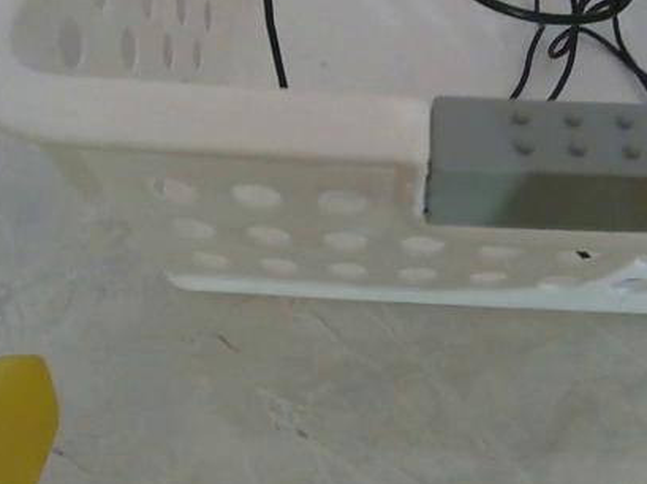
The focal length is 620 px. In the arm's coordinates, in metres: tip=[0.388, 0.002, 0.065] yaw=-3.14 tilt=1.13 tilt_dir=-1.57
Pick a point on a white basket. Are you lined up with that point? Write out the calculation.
White basket: at (177, 114)
Where the gripper would land if it went straight down: (360, 461)
Error right in the image ≈ -0.024 m
Error up in the image ≈ 0.021 m
Image right, in the arm's axes = (cos(yaw), sin(yaw)) = (cos(-3.14), sin(-3.14)) = (-1.000, -0.002)
Image up, in the arm's axes = (-sin(yaw), cos(yaw)) = (0.002, -1.000)
Move = error right * image right + error up * image up = -0.024 * (-1.000, -0.002) + 0.021 * (0.002, -1.000) = (0.024, -0.021) m
Goal = tip + move = (0.388, 0.002) + (0.024, -0.021) = (0.412, -0.019) m
Distance to move = sqrt(0.024^2 + (-0.021)^2) = 0.032 m
Lined up (within 0.02 m)? 0.032 >= 0.02, so no
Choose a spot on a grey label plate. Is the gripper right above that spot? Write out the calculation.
Grey label plate: at (639, 144)
Where the gripper would land if it went straight down: (360, 461)
Error right in the image ≈ 0.032 m
Error up in the image ≈ 0.015 m
Image right, in the arm's axes = (cos(yaw), sin(yaw)) = (cos(-3.14), sin(-3.14)) = (-1.000, -0.002)
Image up, in the arm's axes = (-sin(yaw), cos(yaw)) = (0.002, -1.000)
Move = error right * image right + error up * image up = 0.032 * (-1.000, -0.002) + 0.015 * (0.002, -1.000) = (-0.032, -0.015) m
Goal = tip + move = (0.388, 0.002) + (-0.032, -0.015) = (0.356, -0.013) m
Distance to move = sqrt((-0.032)^2 + (-0.015)^2) = 0.035 m
Lined up (within 0.02 m)? 0.035 >= 0.02, so no
